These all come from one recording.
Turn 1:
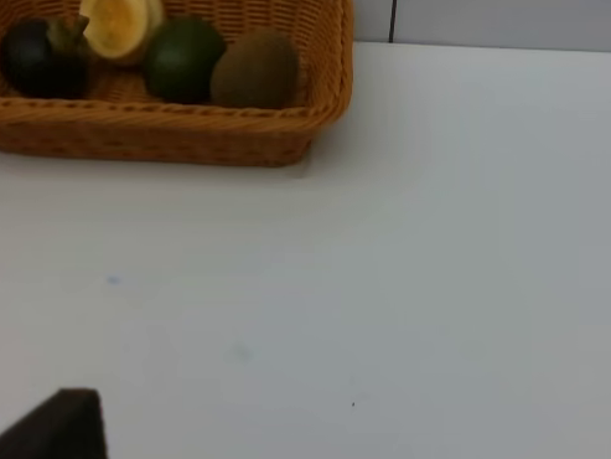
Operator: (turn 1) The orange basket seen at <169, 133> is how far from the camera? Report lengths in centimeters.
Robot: 51.1
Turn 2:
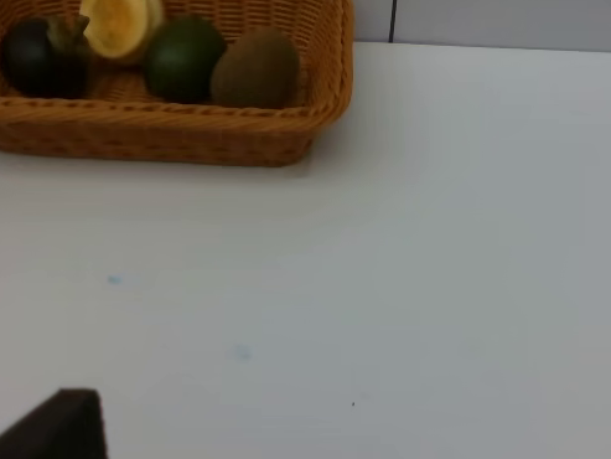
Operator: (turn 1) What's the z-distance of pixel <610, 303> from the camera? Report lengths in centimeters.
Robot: 46.5
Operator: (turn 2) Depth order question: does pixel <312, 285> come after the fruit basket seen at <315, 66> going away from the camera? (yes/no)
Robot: no
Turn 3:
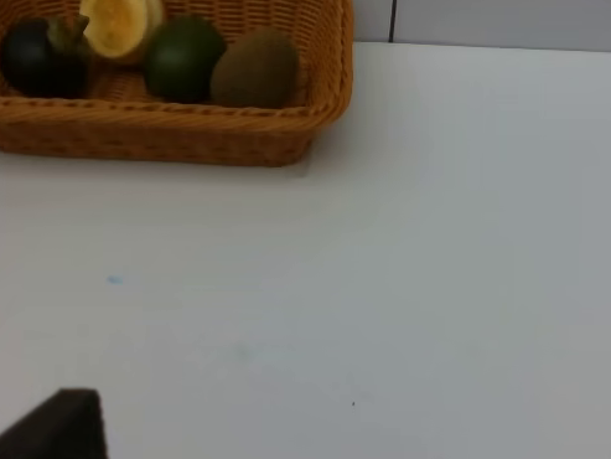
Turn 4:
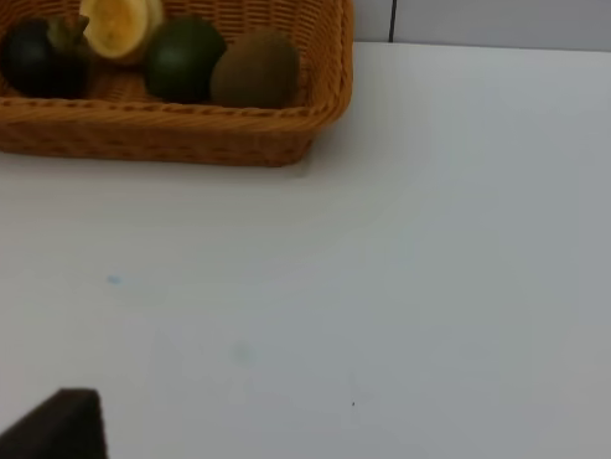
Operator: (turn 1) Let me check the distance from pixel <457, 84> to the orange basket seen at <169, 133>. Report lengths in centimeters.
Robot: 25.0
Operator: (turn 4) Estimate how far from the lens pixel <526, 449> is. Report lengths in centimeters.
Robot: 39.9
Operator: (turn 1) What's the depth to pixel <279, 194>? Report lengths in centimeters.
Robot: 53.3
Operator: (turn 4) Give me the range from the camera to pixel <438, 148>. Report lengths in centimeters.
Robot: 56.5
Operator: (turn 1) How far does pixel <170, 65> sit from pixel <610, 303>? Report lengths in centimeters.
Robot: 34.5
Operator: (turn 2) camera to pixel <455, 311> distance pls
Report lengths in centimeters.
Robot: 46.1
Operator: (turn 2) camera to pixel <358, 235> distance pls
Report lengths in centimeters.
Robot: 50.6
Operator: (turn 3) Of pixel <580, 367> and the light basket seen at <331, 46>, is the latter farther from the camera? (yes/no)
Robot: yes
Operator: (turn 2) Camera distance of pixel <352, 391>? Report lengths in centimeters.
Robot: 42.4
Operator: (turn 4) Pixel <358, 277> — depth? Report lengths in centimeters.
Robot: 48.1
